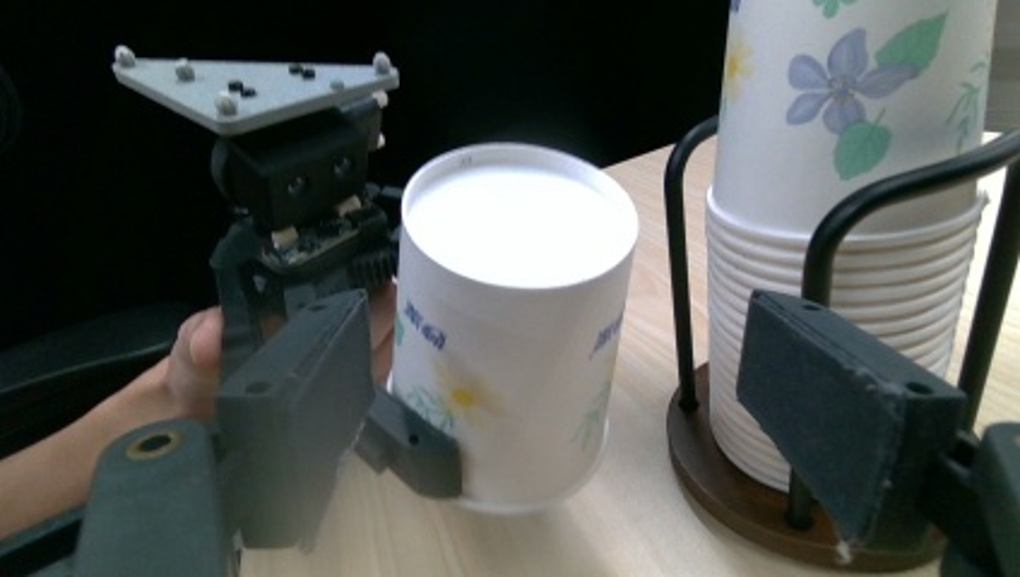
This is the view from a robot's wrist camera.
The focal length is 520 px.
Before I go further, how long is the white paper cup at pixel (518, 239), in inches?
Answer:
about 3.9 inches
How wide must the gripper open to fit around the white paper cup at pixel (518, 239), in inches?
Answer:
about 2.1 inches
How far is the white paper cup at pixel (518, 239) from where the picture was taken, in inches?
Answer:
about 4.6 inches
